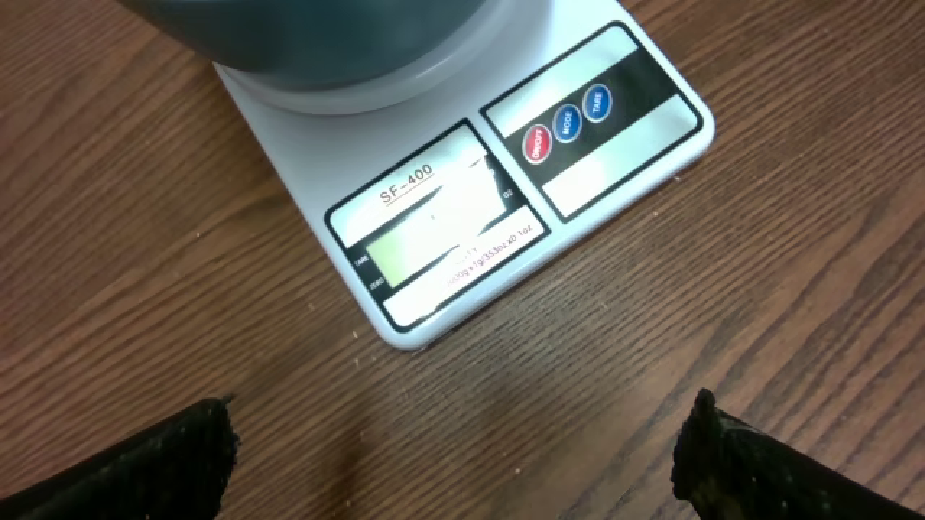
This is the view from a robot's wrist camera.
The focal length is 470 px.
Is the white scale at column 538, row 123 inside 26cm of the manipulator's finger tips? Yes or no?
Yes
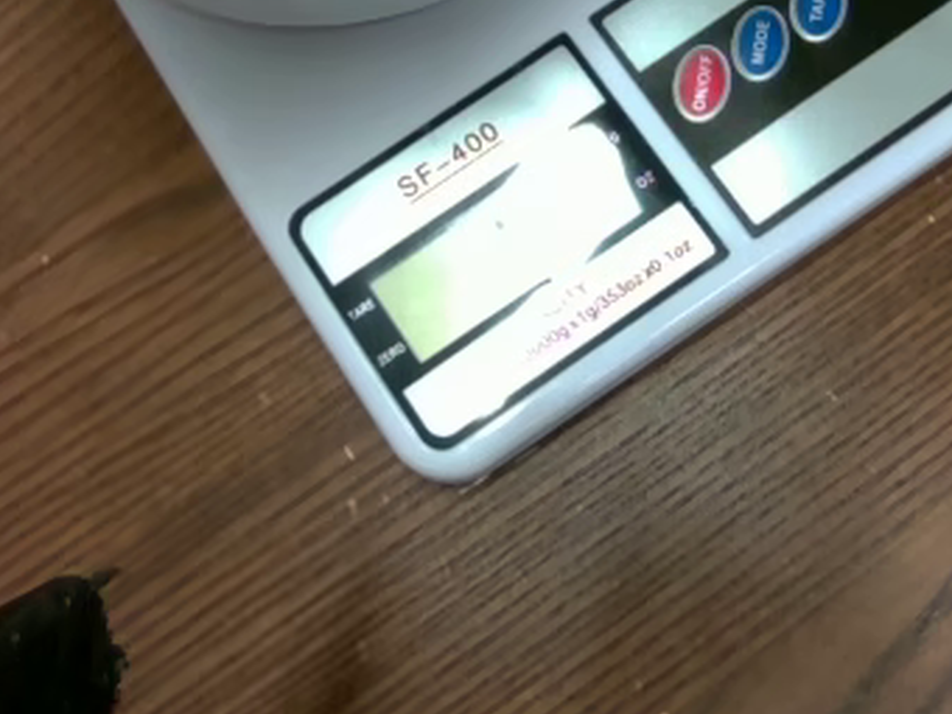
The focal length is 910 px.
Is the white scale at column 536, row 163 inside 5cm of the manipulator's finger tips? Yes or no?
No
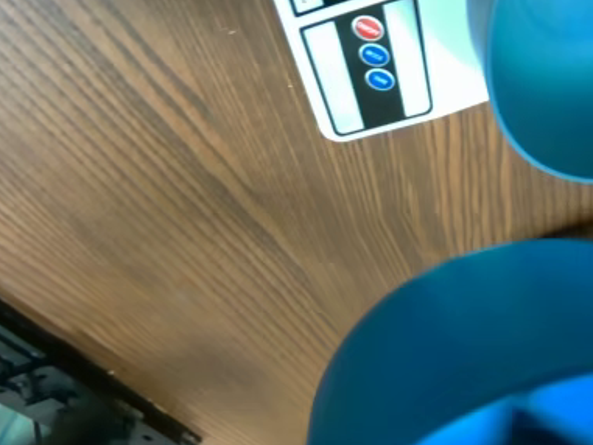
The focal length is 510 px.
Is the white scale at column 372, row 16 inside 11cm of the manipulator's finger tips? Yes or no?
No
